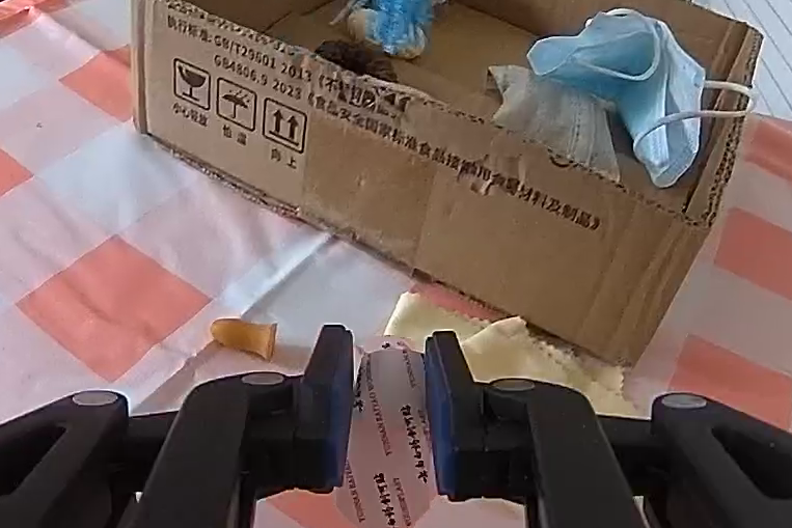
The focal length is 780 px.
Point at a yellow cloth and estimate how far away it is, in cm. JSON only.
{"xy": [524, 349], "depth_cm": 28.6}
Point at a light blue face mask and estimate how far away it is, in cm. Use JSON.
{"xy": [633, 77], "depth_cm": 38.0}
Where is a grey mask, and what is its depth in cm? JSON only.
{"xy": [551, 113], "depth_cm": 36.7}
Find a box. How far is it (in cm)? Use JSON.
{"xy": [415, 172], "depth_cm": 29.0}
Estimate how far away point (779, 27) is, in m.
0.735
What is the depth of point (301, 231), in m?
0.329
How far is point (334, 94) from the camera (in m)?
0.290
